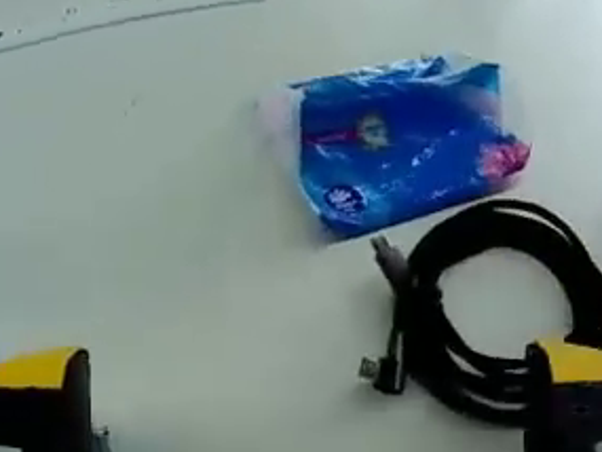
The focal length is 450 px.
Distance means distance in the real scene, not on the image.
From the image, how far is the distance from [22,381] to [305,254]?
13.3 centimetres

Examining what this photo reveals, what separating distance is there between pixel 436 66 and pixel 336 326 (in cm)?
18.1

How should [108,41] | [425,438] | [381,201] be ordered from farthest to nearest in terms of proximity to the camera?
[108,41] → [381,201] → [425,438]

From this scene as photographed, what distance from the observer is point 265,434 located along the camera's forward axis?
0.494 feet

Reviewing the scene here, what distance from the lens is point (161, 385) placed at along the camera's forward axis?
0.16 meters

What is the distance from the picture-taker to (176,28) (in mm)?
299

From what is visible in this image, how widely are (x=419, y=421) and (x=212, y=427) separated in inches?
3.00

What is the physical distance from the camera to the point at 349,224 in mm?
200

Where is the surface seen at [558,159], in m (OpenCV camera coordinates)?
(0.160, -0.036, 0.242)

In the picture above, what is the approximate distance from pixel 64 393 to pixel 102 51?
26.6 centimetres

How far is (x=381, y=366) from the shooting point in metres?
0.15

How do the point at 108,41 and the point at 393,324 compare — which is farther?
the point at 108,41

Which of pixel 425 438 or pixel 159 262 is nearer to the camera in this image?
pixel 425 438

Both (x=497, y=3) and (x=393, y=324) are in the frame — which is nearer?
(x=393, y=324)

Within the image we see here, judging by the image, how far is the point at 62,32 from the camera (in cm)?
29.3

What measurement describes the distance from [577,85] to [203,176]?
0.29 meters

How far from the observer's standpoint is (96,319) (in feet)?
0.56

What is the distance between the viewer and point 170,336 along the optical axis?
17.0cm

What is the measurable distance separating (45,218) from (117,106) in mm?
87

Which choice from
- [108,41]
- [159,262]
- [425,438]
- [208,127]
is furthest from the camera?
[108,41]

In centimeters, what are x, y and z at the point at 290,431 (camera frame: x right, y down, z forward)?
(-0.4, 7.6, 15.2)

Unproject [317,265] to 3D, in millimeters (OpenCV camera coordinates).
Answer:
(7, 17, 194)

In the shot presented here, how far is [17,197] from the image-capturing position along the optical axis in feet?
0.66
